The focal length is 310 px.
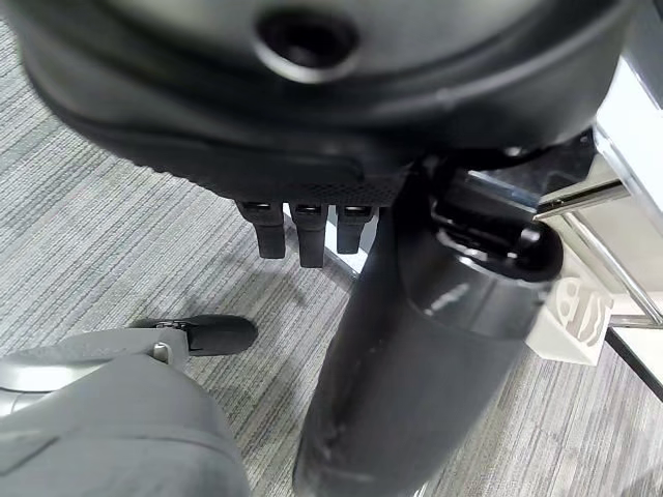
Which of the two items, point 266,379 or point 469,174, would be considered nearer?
point 469,174

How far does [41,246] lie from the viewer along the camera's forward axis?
47.7cm

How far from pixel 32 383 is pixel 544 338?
90.2 centimetres

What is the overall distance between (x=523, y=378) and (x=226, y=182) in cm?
93.0

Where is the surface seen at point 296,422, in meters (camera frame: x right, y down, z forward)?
(-0.094, 0.306, 0.593)

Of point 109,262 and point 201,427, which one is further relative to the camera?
point 109,262

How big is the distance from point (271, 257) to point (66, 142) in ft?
1.821

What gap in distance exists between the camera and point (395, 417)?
0.065 metres

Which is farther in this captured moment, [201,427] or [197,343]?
[197,343]

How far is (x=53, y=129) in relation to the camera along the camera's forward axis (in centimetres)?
49.6

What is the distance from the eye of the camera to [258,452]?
0.561 meters

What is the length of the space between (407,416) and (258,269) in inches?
21.96

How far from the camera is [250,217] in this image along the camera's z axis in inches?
4.80

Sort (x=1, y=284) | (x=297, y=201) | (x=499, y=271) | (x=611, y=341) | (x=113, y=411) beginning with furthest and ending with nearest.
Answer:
(x=611, y=341), (x=1, y=284), (x=113, y=411), (x=297, y=201), (x=499, y=271)

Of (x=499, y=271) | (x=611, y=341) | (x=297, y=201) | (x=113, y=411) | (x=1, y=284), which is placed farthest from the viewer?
(x=611, y=341)

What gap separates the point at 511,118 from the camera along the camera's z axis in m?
0.049

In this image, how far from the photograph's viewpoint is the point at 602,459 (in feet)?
2.797

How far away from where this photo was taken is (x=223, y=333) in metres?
0.500

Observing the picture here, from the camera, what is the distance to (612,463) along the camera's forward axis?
86.7 cm

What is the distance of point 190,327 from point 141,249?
16.4 centimetres

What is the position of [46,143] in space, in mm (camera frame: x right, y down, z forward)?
(-475, -185, 491)

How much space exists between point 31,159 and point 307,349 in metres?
0.545

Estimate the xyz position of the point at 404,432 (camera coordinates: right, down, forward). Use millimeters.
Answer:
(12, 36, 66)
